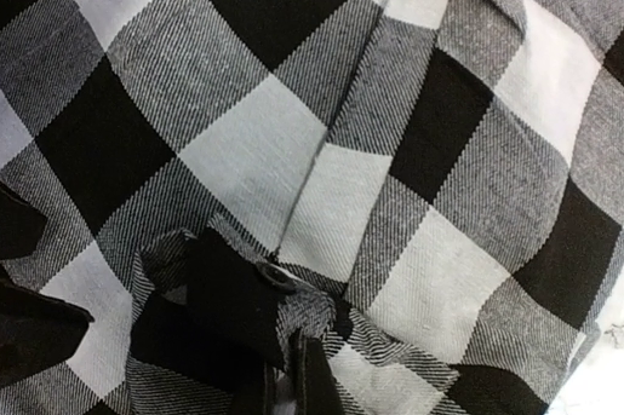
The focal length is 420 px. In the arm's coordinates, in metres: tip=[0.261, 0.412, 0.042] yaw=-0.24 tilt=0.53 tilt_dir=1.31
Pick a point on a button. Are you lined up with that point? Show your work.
Button: pixel (270, 272)
Where the gripper would land: (272, 365)
Gap right in the image ≈ 0.001 m
Gap up in the image ≈ 0.022 m
Image right, in the arm's axes = (cos(yaw), sin(yaw)) = (cos(-0.24), sin(-0.24)) = (0.971, -0.238)
Image up, in the arm's axes = (-sin(yaw), cos(yaw)) = (0.238, 0.971)
Move = gap right × image right + gap up × image up = 0.001 × (0.971, -0.238) + 0.022 × (0.238, 0.971) = (0.006, 0.021) m
New position = tip + move = (0.261, 0.412) + (0.006, 0.021) = (0.267, 0.433) m
Length of the move = √(0.006² + 0.021²) = 0.022 m
Lined up (within 0.02 m)? 0.022 ≥ 0.02, so no
